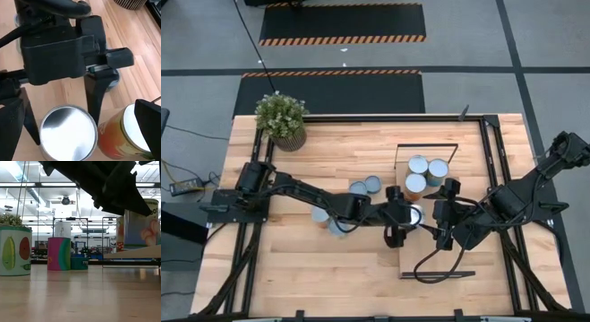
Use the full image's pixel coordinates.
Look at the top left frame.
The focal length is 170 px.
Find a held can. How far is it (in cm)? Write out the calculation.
Location: (67, 132)
Edges: (39, 139), (97, 130)
Span in the image = √((97 − 39)² + (139 − 130)²) = 59 px
Real span ≈ 7.0 cm
Depth = focal length × real span ÷ span in the image = 170 × 7.0 ÷ 59 = 20.2 cm
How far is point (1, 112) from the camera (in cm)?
8.3
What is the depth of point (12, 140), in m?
0.087
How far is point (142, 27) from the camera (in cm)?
57.1
